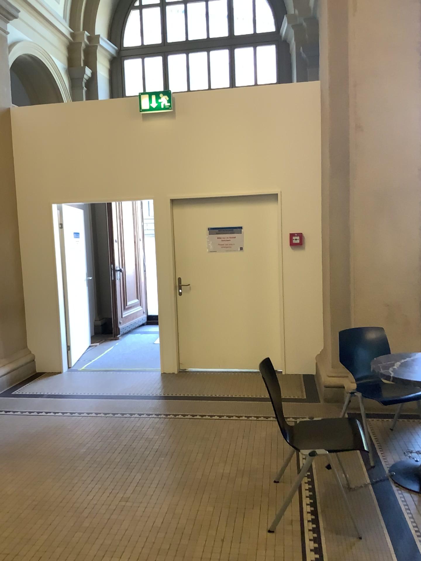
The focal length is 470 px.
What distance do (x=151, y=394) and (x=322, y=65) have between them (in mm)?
3488

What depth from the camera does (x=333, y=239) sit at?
423 centimetres

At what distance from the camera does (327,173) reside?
4.30 metres

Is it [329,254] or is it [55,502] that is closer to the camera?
[55,502]

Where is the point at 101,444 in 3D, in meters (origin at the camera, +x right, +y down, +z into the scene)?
(-0.82, 1.29, 3.54)

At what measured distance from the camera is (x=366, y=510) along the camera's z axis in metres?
2.57

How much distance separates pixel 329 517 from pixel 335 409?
4.99 ft

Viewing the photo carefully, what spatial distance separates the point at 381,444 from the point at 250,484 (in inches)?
41.8

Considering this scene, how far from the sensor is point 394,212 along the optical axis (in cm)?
392

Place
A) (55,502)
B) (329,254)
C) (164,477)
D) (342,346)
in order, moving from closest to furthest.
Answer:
1. (55,502)
2. (164,477)
3. (342,346)
4. (329,254)

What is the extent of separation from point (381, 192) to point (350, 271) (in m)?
0.73

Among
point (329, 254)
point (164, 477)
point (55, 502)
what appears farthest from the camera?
point (329, 254)

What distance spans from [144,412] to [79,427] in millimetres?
589

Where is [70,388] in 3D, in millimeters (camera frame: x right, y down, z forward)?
(-1441, 1174, 4832)

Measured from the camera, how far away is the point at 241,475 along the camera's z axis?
3.03m

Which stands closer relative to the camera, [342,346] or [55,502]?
[55,502]

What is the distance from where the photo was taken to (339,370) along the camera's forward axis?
4227 millimetres

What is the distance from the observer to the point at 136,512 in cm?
265

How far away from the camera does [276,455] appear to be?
3.29 metres

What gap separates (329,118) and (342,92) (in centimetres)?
25

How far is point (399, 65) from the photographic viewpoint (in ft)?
12.5

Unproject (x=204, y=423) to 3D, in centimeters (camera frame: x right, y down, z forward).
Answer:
(-5, 124, 390)
